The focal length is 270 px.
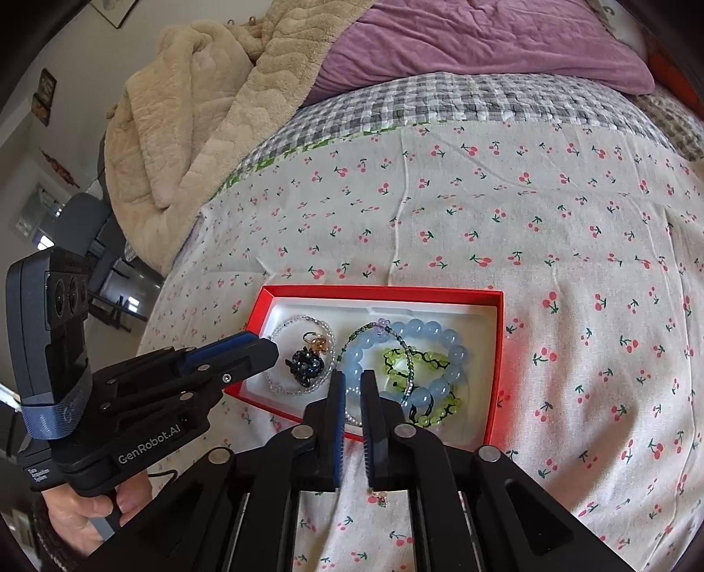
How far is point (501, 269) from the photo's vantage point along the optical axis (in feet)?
0.603

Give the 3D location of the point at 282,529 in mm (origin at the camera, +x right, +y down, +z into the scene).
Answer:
(-15, 46, 41)

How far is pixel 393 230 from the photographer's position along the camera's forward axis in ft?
0.779

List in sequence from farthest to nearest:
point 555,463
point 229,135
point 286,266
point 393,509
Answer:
point 229,135 → point 286,266 → point 393,509 → point 555,463

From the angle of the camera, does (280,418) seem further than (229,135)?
No

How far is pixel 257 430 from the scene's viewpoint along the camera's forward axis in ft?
0.695

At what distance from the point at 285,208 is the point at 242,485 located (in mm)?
341

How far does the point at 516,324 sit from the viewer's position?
0.168 metres

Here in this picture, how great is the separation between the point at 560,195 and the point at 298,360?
256mm

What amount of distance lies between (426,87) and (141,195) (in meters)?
0.802

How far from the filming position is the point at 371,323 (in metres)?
0.167

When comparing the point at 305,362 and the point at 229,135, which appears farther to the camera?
the point at 229,135

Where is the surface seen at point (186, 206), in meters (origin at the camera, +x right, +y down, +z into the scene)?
(-0.353, -0.219, 0.467)

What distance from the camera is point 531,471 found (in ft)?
0.392

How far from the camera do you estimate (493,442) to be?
142 millimetres

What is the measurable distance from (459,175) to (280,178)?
0.242 meters

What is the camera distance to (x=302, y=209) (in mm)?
321
